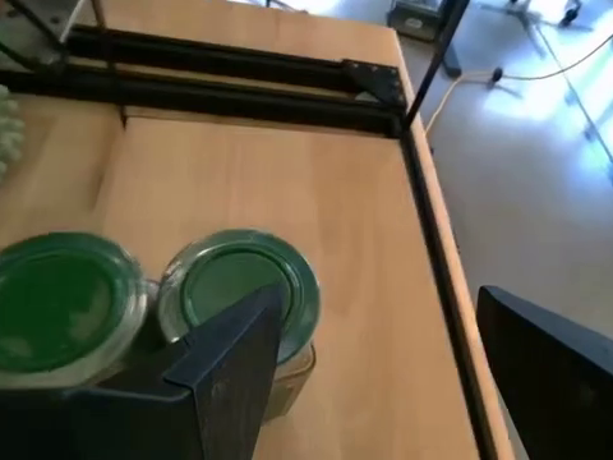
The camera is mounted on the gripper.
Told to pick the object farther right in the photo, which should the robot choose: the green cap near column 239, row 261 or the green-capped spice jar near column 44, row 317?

The green cap

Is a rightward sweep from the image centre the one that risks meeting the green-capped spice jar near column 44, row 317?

No

